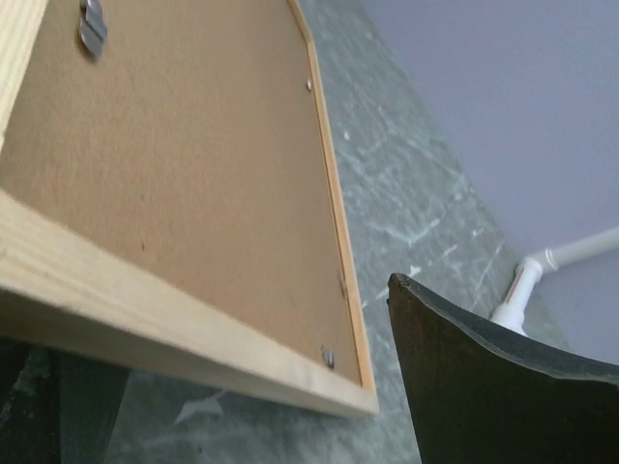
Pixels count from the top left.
(1) How far is the point at 610,248 from me, looking through this camera in cm?
Solution: About 59.1 cm.
(2) How far is the point at 481,372 from me, looking through this camera in cm?
Solution: About 8.2 cm.
(3) How far is the point at 598,375 from me, looking through this camera in cm?
Solution: About 6.0 cm.
(4) How far is the point at 503,306 from me, looking through this camera in cm?
Solution: About 53.8 cm.
(5) How far is the point at 357,130 from me, looking through this camera in cm?
Solution: About 53.4 cm.
(6) How far is the point at 345,424 from me, looking through this camera in cm?
Solution: About 32.2 cm.
(7) Kindly provide the distance between the point at 594,251 and the point at 610,248. [cm]
Solution: About 1.9 cm.
